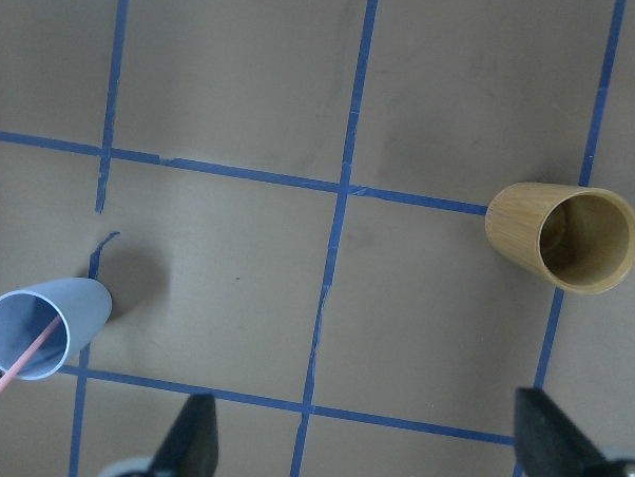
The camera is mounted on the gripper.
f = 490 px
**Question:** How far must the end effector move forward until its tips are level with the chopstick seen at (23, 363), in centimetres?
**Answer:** About 25.7 cm.

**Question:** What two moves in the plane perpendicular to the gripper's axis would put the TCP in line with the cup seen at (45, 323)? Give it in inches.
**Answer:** Left: 11.6 in / down: 2.9 in.

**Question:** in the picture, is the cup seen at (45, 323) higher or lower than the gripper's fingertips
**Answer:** Higher.

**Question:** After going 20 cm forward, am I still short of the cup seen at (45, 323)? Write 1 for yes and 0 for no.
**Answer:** 1

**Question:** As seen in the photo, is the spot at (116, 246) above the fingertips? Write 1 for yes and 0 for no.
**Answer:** 1.

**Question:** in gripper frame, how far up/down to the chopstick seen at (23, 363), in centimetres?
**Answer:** Down: 8.8 cm.

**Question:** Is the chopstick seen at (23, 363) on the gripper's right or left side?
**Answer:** Left.

